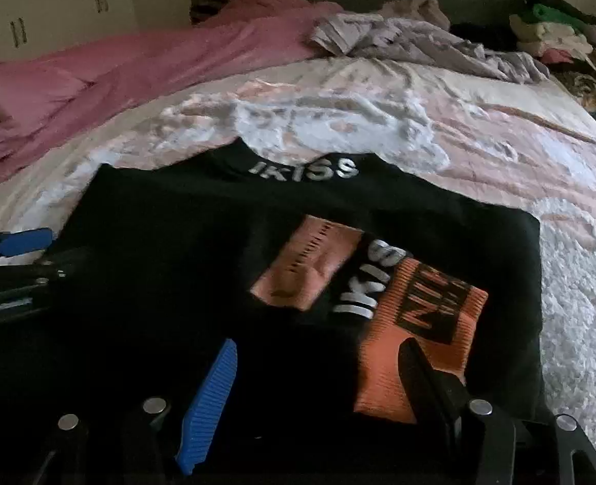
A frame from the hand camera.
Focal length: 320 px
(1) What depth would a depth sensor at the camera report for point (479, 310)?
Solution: The camera is 13.9 cm from point (479, 310).
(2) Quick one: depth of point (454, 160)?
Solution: 29.0 cm or so.
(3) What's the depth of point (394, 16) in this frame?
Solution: Roughly 119.6 cm.
